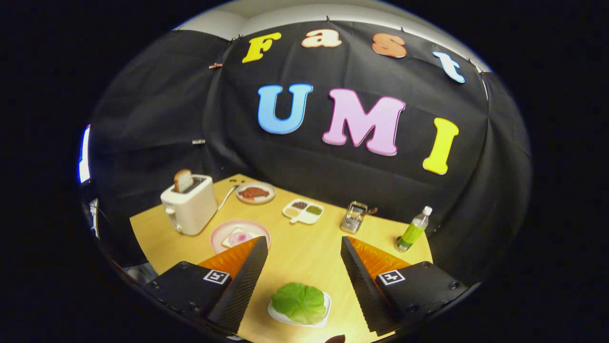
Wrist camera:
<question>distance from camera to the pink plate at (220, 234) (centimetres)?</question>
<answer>41.0 cm</answer>
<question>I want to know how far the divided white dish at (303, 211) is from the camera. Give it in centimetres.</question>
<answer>64.7 cm</answer>
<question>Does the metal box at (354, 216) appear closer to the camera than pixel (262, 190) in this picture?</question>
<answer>Yes</answer>
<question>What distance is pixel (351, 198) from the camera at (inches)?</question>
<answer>30.1 in</answer>
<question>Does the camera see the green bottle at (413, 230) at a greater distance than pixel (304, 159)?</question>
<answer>No</answer>
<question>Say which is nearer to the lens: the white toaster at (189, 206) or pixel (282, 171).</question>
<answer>The white toaster at (189, 206)</answer>
